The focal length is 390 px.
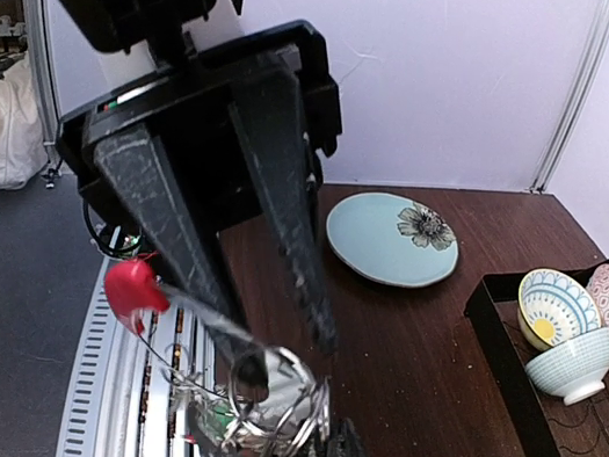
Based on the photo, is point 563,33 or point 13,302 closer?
point 13,302

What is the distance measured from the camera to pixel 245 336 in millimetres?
94

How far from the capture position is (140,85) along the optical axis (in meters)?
0.120

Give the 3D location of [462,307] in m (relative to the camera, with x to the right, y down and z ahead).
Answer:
(0.206, 0.105, 0.480)

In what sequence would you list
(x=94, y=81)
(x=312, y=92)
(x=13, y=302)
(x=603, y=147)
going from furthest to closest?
(x=603, y=147) > (x=94, y=81) > (x=13, y=302) > (x=312, y=92)

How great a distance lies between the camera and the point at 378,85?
63.9cm

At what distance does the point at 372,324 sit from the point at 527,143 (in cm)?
58.0

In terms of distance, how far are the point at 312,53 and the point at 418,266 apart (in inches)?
17.16

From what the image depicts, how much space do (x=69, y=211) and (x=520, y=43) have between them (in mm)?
830

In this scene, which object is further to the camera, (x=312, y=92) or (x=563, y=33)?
(x=563, y=33)

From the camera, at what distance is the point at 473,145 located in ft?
2.417

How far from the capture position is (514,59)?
0.621 metres

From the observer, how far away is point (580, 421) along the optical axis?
1.086ft

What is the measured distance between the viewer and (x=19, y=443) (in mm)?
273

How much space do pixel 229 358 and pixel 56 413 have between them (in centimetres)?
35.0

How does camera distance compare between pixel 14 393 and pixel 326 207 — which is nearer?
pixel 14 393

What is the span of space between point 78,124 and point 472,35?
673mm

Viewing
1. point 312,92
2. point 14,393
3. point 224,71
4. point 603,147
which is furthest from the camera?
point 603,147

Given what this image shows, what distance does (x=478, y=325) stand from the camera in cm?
42.7

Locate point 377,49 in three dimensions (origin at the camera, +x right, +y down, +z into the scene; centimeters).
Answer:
(12.0, -29.7, 59.9)

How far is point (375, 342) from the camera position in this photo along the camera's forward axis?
430mm

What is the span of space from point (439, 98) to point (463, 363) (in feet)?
1.548

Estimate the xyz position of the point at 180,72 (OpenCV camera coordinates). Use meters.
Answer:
(-0.042, -0.052, 0.122)
